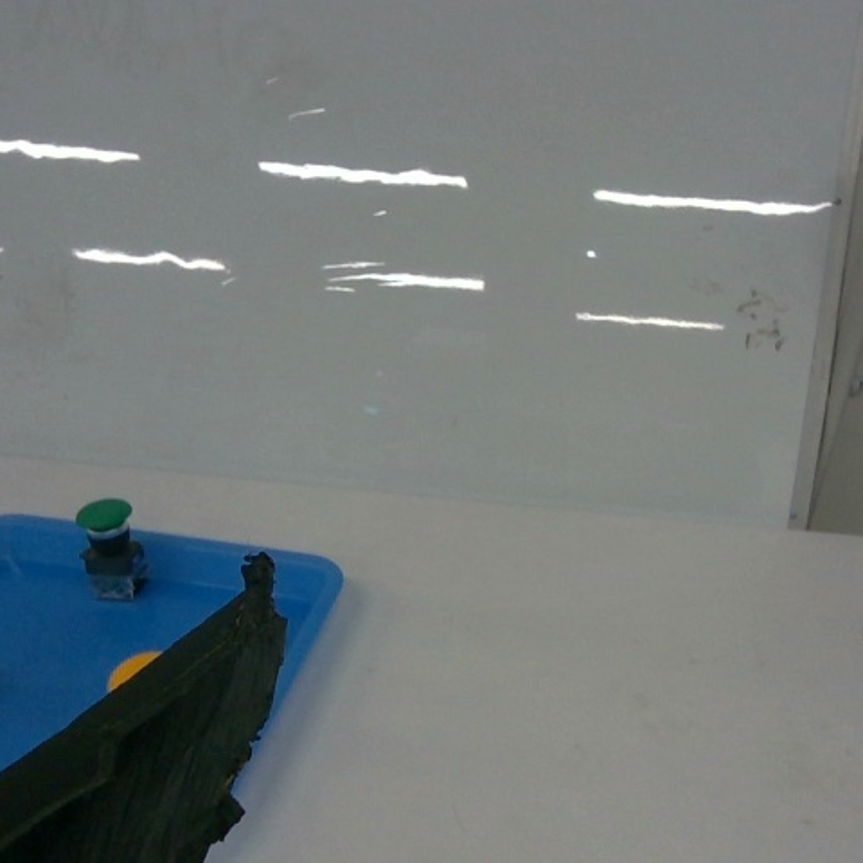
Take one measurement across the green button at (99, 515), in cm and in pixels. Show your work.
Physical span: about 3.7 cm
Edges: (78, 515), (128, 515)
Span in pixels = 128 - 78 = 50 px
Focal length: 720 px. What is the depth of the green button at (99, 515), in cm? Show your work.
Depth = focal length * physical span / span in pixels = 720 * 3.7 / 50 = 53.3 cm
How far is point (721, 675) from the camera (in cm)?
54.5
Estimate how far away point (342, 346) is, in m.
0.74
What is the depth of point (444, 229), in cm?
71.8
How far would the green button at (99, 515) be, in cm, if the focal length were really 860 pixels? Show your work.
Depth = focal length * physical span / span in pixels = 860 * 3.7 / 50 = 63.6 cm
